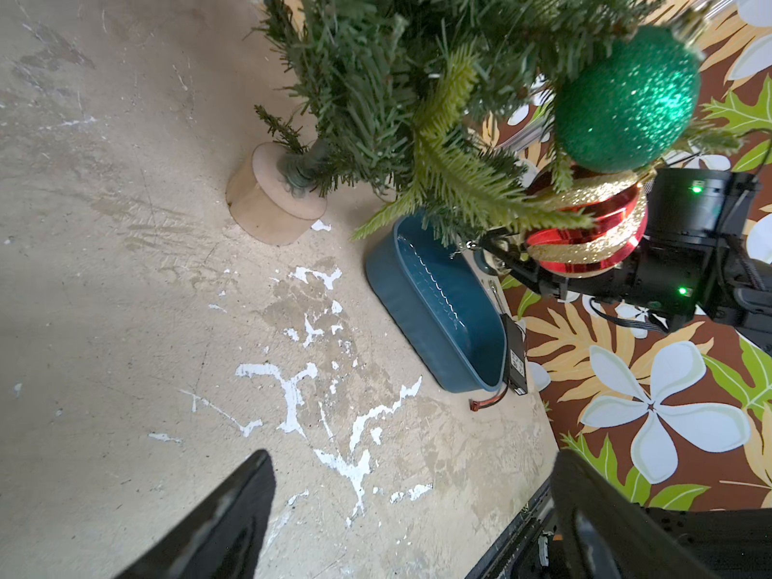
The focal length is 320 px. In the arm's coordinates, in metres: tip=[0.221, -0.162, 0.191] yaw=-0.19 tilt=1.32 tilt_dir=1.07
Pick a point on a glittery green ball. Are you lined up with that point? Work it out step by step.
Glittery green ball: at (625, 100)
Spot straight below the gripper: (172, 525)
Offset right in the image ~ 0.021 m
Offset up in the image ~ 0.122 m
Image right, in the arm's axes = (cos(yaw), sin(yaw)) = (cos(-0.19), sin(-0.19)) = (0.982, -0.189)
Image up, in the arm's axes = (-sin(yaw), cos(yaw)) = (0.189, 0.982)
Move = offset right * image right + offset up * image up = 0.021 * (0.982, -0.189) + 0.122 * (0.189, 0.982) = (0.044, 0.116) m
Goal = tip + move = (0.221, -0.162) + (0.044, 0.116) = (0.265, -0.046) m
Distance to move = sqrt(0.044**2 + 0.116**2) = 0.124 m
Lined up (within 0.02 m)? 0.124 >= 0.02, so no
